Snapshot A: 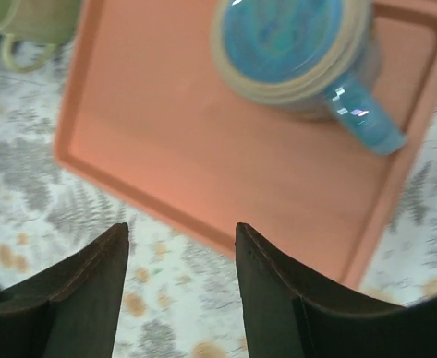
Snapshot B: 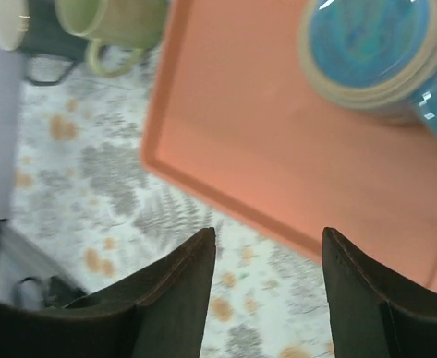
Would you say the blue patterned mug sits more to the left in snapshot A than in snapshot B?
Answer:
yes
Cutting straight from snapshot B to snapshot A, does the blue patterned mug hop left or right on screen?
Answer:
left
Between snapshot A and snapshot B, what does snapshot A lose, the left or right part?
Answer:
left
